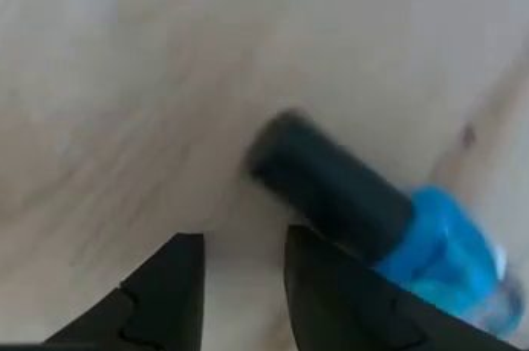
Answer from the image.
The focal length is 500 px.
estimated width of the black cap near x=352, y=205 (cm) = 1.5
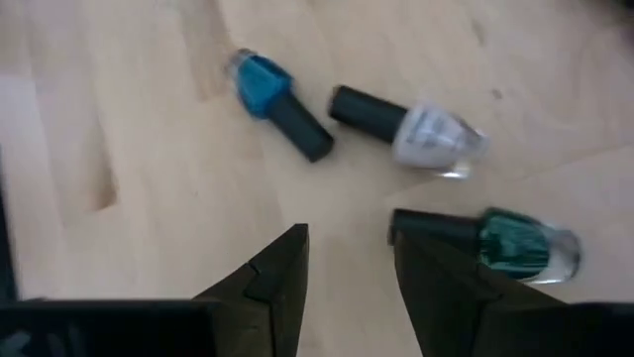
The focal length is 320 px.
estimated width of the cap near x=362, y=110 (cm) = 1.4
